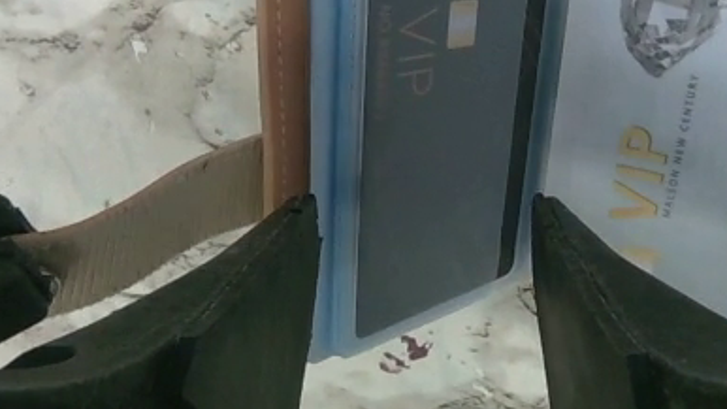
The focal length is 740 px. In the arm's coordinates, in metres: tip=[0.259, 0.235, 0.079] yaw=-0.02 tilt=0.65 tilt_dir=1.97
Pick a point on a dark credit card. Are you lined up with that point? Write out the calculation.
Dark credit card: pixel (452, 38)
Going straight down, the gripper lands at: (466, 164)
Error right in the picture ≈ -0.001 m
Error up in the picture ≈ 0.031 m
Picture right, in the arm's axes = (cos(yaw), sin(yaw)) = (cos(-0.02), sin(-0.02)) = (1.000, -0.020)
Picture up, in the arm's axes = (-sin(yaw), cos(yaw)) = (0.020, 1.000)
Move = error right × picture right + error up × picture up = -0.001 × (1.000, -0.020) + 0.031 × (0.020, 1.000) = (0.000, 0.031) m
Target = tip + move = (0.259, 0.235) + (0.000, 0.031) = (0.259, 0.266) m
Distance to move = √(0.000² + 0.031²) = 0.031 m
Lined up (within 0.02 m)? 0.031 ≥ 0.02, so no
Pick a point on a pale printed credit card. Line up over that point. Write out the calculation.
Pale printed credit card: pixel (682, 76)
Going straight down, the gripper lands at: (466, 164)
Error right in the picture ≈ 0.049 m
Error up in the picture ≈ 0.020 m
Picture right, in the arm's axes = (cos(yaw), sin(yaw)) = (cos(-0.02), sin(-0.02)) = (1.000, -0.020)
Picture up, in the arm's axes = (-sin(yaw), cos(yaw)) = (0.020, 1.000)
Move = error right × picture right + error up × picture up = 0.049 × (1.000, -0.020) + 0.020 × (0.020, 1.000) = (0.049, 0.019) m
Target = tip + move = (0.259, 0.235) + (0.049, 0.019) = (0.308, 0.254) m
Distance to move = √(0.049² + 0.019²) = 0.053 m
Lined up before the move (within 0.02 m)? 0.053 ≥ 0.02, so no
